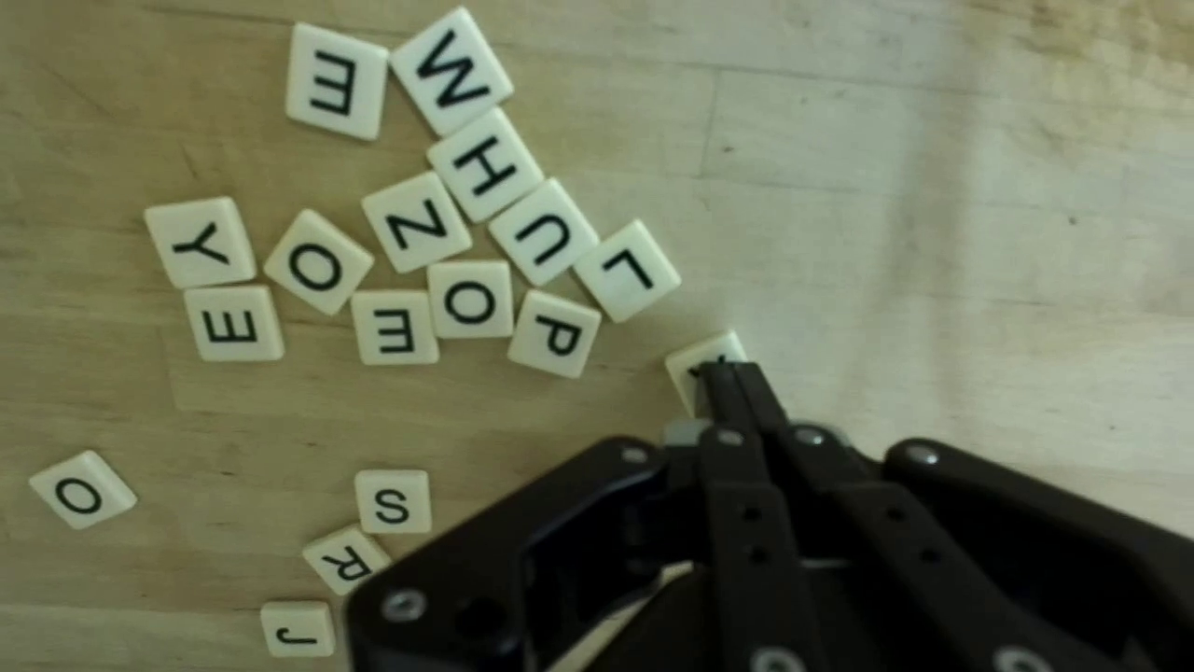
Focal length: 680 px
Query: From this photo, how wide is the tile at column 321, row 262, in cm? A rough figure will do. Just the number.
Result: 2
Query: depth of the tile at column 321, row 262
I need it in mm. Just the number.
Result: 155
